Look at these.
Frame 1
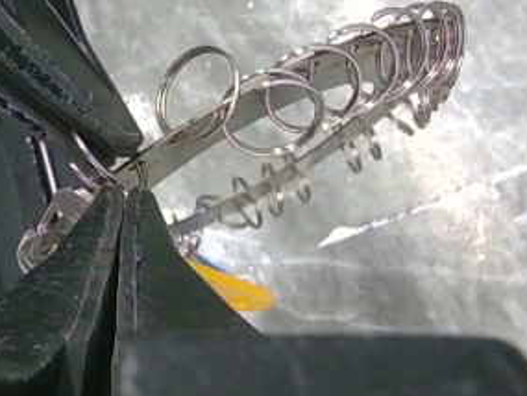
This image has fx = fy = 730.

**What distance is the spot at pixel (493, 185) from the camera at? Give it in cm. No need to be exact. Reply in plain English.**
Estimated at 39 centimetres.

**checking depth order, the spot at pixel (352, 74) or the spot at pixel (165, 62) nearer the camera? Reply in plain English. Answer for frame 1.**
Closer: the spot at pixel (352, 74)

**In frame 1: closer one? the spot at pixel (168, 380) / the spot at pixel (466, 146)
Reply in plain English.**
That would be the spot at pixel (168, 380).

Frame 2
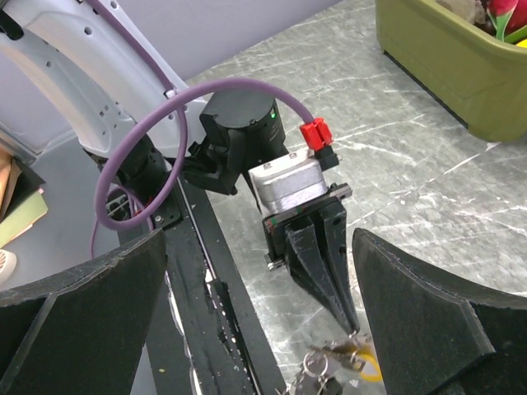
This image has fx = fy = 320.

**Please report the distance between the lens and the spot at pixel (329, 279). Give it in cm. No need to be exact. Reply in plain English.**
That's 28 centimetres.

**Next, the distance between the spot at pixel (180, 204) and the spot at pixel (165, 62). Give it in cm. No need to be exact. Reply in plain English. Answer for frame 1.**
Approximately 9 centimetres.

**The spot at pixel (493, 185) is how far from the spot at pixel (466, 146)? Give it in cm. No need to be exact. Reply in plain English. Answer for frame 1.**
Straight line: 2 centimetres.

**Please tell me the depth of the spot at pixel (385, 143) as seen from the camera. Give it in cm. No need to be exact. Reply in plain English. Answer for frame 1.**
40 centimetres from the camera.

